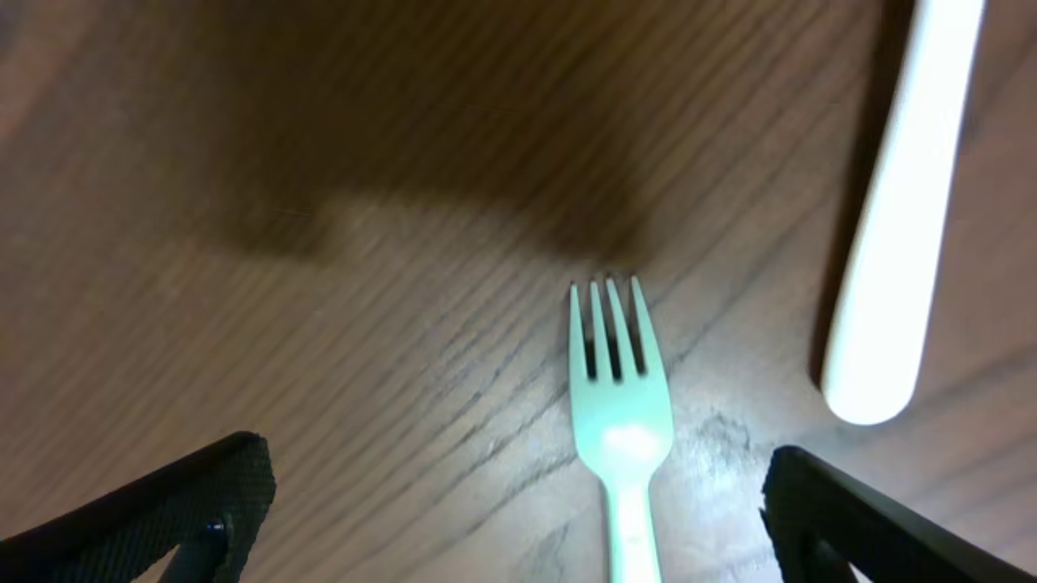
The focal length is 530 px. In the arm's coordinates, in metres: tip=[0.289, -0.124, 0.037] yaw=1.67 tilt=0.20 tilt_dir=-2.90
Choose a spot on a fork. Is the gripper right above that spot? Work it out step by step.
Fork: at (621, 397)
Going straight down, the gripper lands at: (519, 375)
Error right in the image ≈ 0.026 m
Error up in the image ≈ -0.002 m
Image right, in the arm's axes = (cos(yaw), sin(yaw)) = (cos(1.67), sin(1.67)) = (-0.099, 0.995)
Image up, in the arm's axes = (-sin(yaw), cos(yaw)) = (-0.995, -0.099)
Move = error right × image right + error up × image up = 0.026 × (-0.099, 0.995) + (-0.002) × (-0.995, -0.099) = (-0.001, 0.026) m
Goal = tip + move = (0.289, -0.124) + (-0.001, 0.026) = (0.288, -0.098) m
Distance to move = √((-0.001)² + 0.026²) = 0.026 m
Lined up (within 0.02 m)? 0.026 ≥ 0.02, so no
